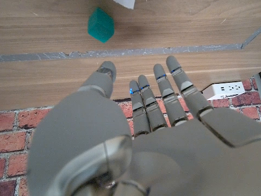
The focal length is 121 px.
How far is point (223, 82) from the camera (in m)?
0.472
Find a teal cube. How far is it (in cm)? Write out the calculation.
Pixel: (101, 25)
Endpoints: (92, 36), (109, 15)
Apparent size = √((109 − 92)² + (36 − 15)²) = 27 px
Actual size ≈ 3.5 cm
Depth = focal length × actual size ÷ apparent size = 121 × 3.5 ÷ 27 = 15.7 cm
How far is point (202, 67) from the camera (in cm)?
34.5
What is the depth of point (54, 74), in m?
0.273
